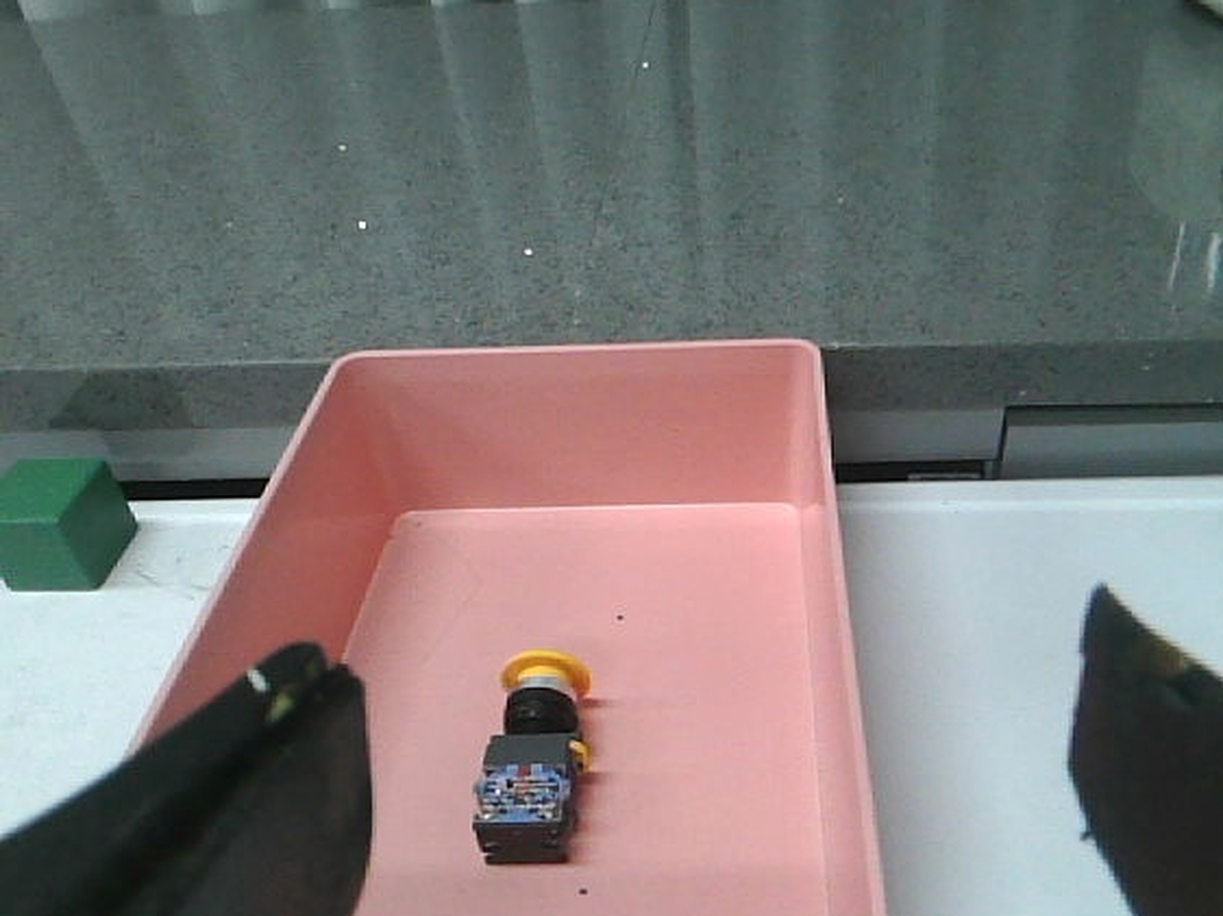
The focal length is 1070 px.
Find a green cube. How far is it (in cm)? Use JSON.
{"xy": [66, 514], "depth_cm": 53.4}
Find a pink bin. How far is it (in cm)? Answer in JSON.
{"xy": [621, 508], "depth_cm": 57.4}
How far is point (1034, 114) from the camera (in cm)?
75.1
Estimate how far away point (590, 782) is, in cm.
44.5
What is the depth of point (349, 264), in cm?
62.5
